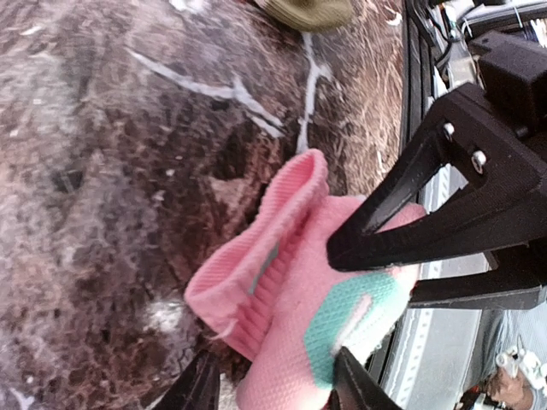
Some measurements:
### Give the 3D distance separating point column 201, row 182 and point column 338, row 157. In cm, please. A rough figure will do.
8 cm

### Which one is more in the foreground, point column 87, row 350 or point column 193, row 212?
point column 87, row 350

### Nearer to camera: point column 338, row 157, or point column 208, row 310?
point column 208, row 310

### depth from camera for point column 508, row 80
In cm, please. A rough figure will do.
6 cm

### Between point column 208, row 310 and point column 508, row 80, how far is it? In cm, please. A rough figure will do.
12 cm

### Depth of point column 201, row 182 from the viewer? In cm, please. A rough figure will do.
10 cm

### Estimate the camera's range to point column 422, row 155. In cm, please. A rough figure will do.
10 cm

